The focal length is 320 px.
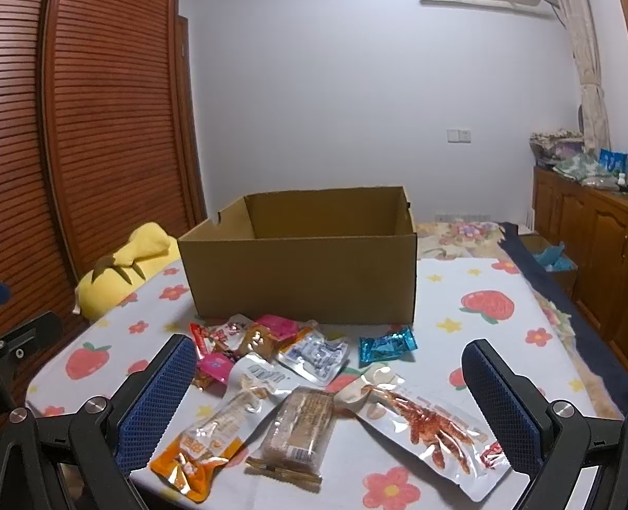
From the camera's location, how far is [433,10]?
1602 millimetres

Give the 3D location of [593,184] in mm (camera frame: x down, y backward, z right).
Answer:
(-359, -1167, 1448)

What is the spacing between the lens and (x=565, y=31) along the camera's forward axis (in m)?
1.353

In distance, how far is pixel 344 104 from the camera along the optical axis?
201.8cm

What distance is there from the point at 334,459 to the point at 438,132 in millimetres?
2156

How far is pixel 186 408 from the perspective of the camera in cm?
29.0

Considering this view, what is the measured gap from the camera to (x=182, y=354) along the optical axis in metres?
0.098

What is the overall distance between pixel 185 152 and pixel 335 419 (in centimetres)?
141.4

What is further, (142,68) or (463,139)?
(463,139)

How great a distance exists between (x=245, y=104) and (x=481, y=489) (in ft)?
8.027

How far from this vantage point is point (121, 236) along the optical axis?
1014 mm

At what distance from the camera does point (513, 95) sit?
5.571ft

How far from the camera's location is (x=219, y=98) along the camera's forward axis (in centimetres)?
217.3

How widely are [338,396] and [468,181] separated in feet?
7.071

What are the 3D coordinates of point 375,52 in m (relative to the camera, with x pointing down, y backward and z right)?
(-1.355, -1.823, 0.400)

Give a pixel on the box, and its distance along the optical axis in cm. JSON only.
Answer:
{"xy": [300, 265], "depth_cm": 37.4}

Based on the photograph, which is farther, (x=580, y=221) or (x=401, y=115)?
(x=401, y=115)

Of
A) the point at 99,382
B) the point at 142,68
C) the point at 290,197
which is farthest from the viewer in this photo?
the point at 142,68
